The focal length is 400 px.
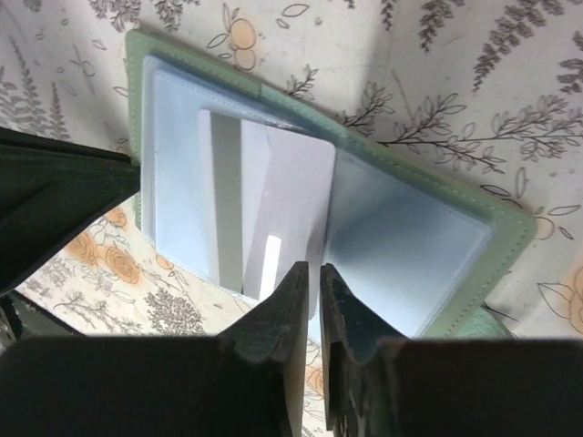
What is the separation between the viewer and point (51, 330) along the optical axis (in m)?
0.365

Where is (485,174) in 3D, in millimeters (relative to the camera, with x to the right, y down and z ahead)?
(60, -14, 117)

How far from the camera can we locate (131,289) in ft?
0.847

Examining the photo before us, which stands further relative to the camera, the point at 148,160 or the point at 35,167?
the point at 148,160

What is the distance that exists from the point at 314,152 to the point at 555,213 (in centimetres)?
7.7

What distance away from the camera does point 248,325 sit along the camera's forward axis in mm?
87

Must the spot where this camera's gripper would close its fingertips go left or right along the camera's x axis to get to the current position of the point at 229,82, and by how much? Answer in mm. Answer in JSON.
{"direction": "left", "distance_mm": 31}

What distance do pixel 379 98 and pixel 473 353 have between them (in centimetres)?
10.4

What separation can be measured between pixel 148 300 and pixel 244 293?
3.96 inches

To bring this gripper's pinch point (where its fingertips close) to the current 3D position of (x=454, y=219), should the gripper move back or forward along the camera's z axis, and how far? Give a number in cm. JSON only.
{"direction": "back", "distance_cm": 2.6}

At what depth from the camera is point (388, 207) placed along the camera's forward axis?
13.2 centimetres

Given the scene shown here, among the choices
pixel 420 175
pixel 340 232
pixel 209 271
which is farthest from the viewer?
pixel 209 271

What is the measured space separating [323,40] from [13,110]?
19.3 centimetres

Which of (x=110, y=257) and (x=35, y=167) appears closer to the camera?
(x=35, y=167)

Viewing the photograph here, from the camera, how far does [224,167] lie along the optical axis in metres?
0.156

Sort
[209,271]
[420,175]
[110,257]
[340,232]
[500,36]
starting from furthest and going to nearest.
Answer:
1. [110,257]
2. [209,271]
3. [340,232]
4. [420,175]
5. [500,36]

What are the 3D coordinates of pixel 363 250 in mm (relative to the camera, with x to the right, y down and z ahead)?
(27, 12, 144)

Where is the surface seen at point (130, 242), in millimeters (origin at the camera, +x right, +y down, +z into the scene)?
(-92, 14, 232)

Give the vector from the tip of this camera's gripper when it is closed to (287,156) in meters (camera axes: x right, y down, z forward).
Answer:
(-0.010, -0.042, -0.009)

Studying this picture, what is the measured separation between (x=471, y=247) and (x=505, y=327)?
1.43 inches

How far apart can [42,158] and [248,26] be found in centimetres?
9.4

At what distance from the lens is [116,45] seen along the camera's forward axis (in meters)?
0.166

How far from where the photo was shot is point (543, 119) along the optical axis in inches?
4.06

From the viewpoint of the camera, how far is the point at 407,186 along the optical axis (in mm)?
126

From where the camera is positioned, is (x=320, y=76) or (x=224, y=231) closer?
(x=320, y=76)

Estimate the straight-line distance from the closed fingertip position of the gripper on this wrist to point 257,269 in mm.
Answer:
33

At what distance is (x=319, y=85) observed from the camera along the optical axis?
0.131 metres
